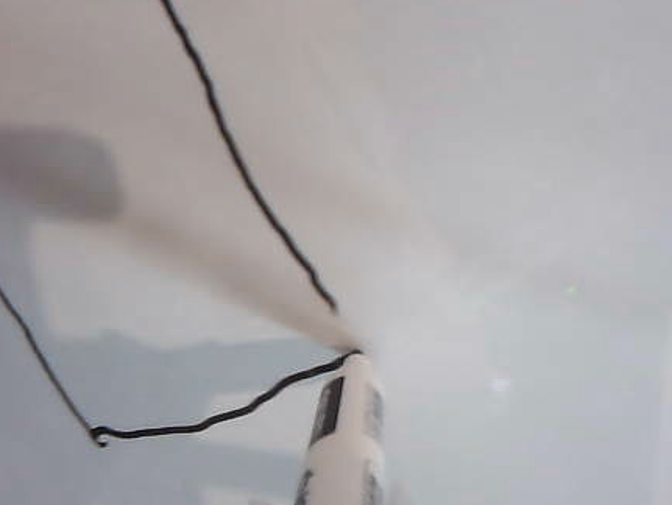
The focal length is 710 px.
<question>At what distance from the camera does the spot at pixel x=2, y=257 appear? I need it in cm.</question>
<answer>24.4 centimeters</answer>
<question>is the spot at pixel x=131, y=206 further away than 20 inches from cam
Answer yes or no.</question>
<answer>no</answer>
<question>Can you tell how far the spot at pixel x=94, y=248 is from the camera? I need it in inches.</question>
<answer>9.1 inches</answer>
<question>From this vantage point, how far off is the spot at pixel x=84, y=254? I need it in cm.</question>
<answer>23.3 centimeters</answer>
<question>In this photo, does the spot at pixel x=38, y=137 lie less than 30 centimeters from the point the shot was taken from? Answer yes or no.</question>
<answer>yes</answer>
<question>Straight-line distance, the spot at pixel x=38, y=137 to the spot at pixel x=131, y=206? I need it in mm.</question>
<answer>34 millimeters</answer>
